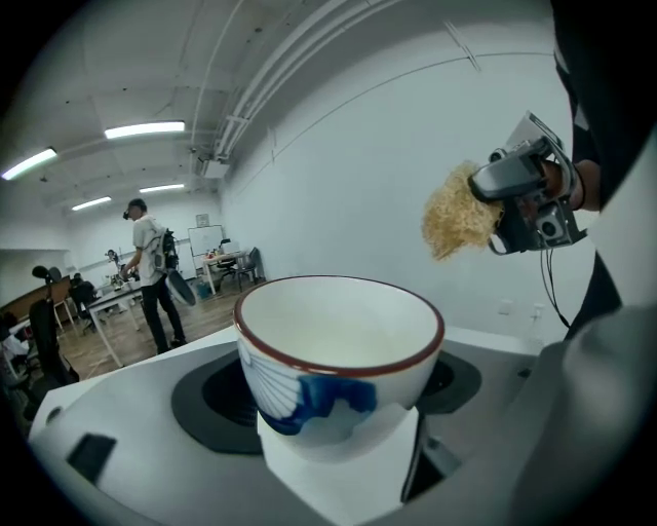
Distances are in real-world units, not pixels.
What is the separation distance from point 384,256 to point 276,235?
72.11 inches

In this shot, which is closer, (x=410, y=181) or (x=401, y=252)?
(x=410, y=181)

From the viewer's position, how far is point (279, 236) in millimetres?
2444

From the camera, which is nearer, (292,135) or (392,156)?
(392,156)

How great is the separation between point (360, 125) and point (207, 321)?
3096mm

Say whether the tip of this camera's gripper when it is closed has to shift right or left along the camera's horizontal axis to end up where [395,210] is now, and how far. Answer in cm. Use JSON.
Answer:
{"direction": "right", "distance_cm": 52.8}

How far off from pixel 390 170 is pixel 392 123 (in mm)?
415

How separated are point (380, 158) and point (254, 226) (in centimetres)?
277.4

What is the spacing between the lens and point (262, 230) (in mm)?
2816

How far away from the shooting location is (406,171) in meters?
1.063

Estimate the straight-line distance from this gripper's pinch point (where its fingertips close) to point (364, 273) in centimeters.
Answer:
149.1

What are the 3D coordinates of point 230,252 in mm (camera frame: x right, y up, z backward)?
(-2588, 207, -3580)

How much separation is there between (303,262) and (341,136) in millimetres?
1630

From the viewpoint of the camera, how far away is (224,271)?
4.267m

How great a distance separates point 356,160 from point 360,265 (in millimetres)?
1029

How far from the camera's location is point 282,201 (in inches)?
85.87

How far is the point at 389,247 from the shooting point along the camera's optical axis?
132.3cm

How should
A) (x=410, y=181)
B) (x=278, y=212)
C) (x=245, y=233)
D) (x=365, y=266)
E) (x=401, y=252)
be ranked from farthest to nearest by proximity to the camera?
(x=245, y=233), (x=278, y=212), (x=365, y=266), (x=401, y=252), (x=410, y=181)

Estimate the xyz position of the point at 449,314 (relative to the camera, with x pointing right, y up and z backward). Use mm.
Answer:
(976, -454, -1067)

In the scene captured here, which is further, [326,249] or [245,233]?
[245,233]

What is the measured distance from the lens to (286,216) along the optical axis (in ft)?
7.183

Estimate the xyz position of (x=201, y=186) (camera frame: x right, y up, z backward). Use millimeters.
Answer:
(-4509, 2574, -4175)

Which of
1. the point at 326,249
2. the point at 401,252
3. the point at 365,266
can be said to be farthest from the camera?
the point at 326,249

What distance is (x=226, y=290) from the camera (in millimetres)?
3152

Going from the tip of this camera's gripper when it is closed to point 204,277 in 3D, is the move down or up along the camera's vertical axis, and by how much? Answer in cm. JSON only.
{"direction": "down", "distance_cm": 35.6}

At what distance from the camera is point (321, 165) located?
62.28 inches

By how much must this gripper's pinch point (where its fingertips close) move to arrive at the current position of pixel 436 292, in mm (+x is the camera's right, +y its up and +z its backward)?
(862, -211, -1015)
